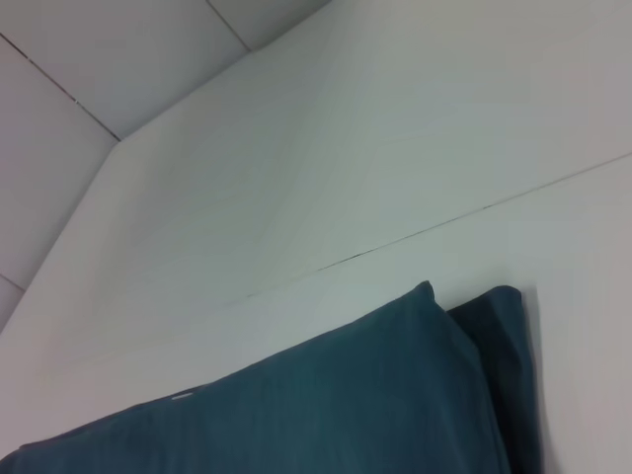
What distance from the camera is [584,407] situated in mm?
284

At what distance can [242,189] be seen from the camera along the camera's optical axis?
696 mm

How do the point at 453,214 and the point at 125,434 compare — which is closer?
the point at 453,214

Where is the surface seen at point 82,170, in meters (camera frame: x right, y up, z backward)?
(-0.464, 0.135, -1.171)

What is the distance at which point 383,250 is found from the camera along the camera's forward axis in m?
0.453

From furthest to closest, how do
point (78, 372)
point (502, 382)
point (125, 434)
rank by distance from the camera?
point (78, 372) → point (125, 434) → point (502, 382)

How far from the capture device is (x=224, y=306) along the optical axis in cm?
55.1

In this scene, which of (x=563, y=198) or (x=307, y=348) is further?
(x=307, y=348)

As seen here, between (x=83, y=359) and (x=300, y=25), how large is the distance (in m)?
0.600

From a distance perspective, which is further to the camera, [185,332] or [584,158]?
[185,332]

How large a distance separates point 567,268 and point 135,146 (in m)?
0.952

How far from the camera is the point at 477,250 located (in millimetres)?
390

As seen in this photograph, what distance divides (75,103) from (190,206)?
56.8 centimetres

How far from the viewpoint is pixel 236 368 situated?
0.477 meters

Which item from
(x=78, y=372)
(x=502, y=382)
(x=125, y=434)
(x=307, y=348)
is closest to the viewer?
(x=502, y=382)

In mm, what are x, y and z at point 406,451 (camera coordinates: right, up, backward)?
(46, -114, -323)

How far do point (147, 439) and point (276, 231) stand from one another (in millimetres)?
216

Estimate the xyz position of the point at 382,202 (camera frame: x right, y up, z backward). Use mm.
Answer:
(51, 31, -494)

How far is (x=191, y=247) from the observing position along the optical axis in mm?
685

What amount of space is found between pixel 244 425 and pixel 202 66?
2.608 ft

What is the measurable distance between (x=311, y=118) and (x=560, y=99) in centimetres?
32.2

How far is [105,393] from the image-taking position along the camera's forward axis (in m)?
0.593

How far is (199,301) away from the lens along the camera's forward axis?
1.929 ft
